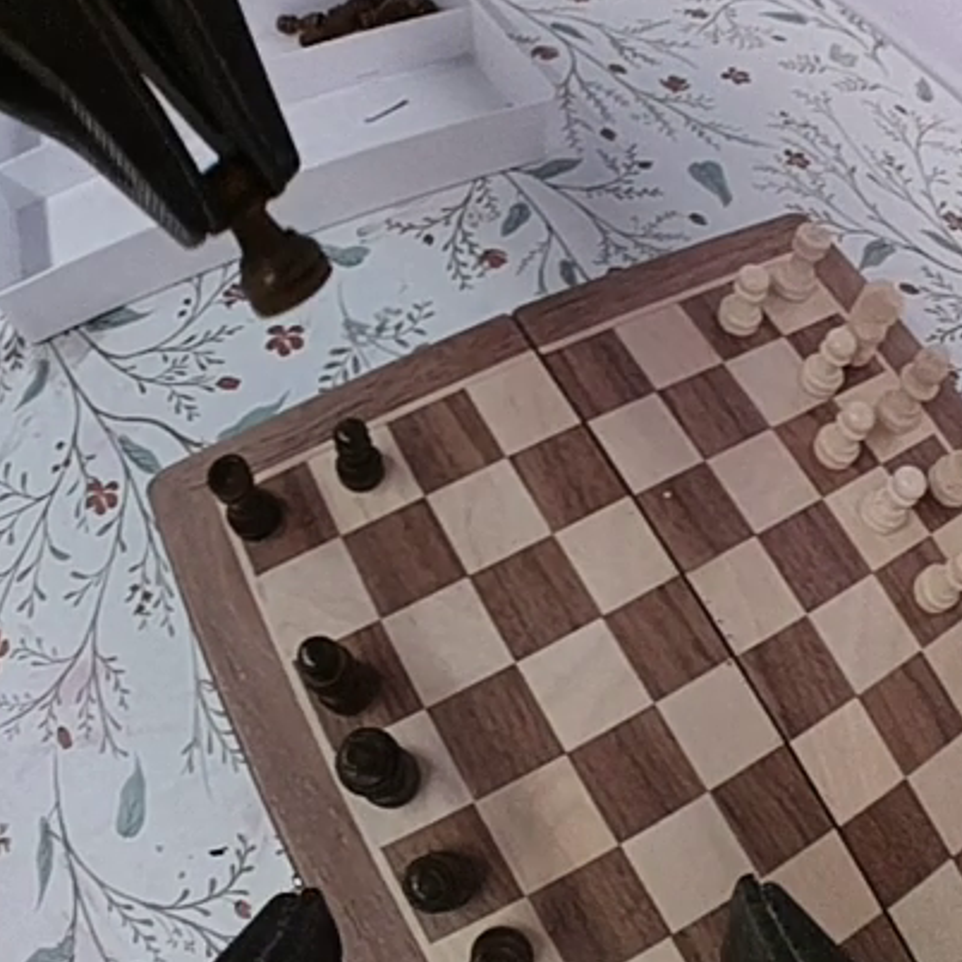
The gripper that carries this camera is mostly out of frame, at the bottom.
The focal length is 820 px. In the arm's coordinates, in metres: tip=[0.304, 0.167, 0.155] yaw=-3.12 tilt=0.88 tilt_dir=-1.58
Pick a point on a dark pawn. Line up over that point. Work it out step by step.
Dark pawn: pixel (374, 766)
Where the gripper would land: (512, 898)
Offset right in the image ≈ -0.031 m
Offset up in the image ≈ 0.032 m
Image right, in the arm's axes = (cos(yaw), sin(yaw)) = (cos(-3.12), sin(-3.12)) = (-1.000, -0.022)
Image up, in the arm's axes = (-sin(yaw), cos(yaw)) = (0.022, -1.000)
Move = offset right · image right + offset up · image up = -0.031 · (-1.000, -0.022) + 0.032 · (0.022, -1.000) = (0.032, -0.031) m
Target = tip + move = (0.304, 0.167) + (0.032, -0.031) = (0.336, 0.136) m
Distance to move = √(0.032² + (-0.031)²) = 0.045 m
Lined up to begin with (within 0.02 m)? 0.045 ≥ 0.02, so no
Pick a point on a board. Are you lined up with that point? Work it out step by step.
Board: pixel (671, 683)
Where the gripper would land: (512, 898)
Offset right in the image ≈ 0.048 m
Offset up in the image ≈ 0.061 m
Image right, in the arm's axes = (cos(yaw), sin(yaw)) = (cos(-3.12), sin(-3.12)) = (-1.000, -0.022)
Image up, in the arm's axes = (-sin(yaw), cos(yaw)) = (0.022, -1.000)
Move = offset right · image right + offset up · image up = 0.048 · (-1.000, -0.022) + 0.061 · (0.022, -1.000) = (-0.047, -0.062) m
Target = tip + move = (0.304, 0.167) + (-0.047, -0.062) = (0.257, 0.105) m
Distance to move = √((-0.047)² + (-0.062)²) = 0.078 m
Lined up (within 0.02 m)? 0.078 ≥ 0.02, so no
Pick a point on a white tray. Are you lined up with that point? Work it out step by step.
White tray: pixel (427, 147)
Where the gripper would land: (512, 898)
Offset right in the image ≈ -0.031 m
Offset up in the image ≈ 0.290 m
Image right, in the arm's axes = (cos(yaw), sin(yaw)) = (cos(-3.12), sin(-3.12)) = (-1.000, -0.022)
Image up, in the arm's axes = (-sin(yaw), cos(yaw)) = (0.022, -1.000)
Move = offset right · image right + offset up · image up = -0.031 · (-1.000, -0.022) + 0.290 · (0.022, -1.000) = (0.037, -0.289) m
Target = tip + move = (0.304, 0.167) + (0.037, -0.289) = (0.341, -0.122) m
Distance to move = √(0.037² + (-0.289)²) = 0.291 m
Lined up (within 0.02 m)? 0.291 ≥ 0.02, so no
